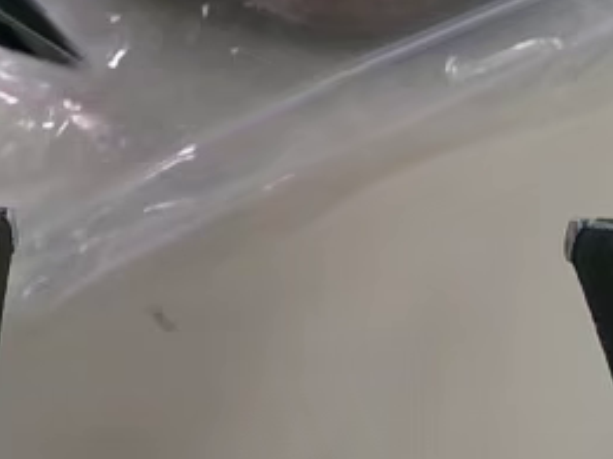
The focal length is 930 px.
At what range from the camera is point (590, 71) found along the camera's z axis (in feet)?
0.75

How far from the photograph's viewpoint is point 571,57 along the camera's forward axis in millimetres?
230

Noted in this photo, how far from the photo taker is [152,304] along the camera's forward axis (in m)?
0.19

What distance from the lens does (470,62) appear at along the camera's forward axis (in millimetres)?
228

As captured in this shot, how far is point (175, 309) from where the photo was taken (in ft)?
0.62
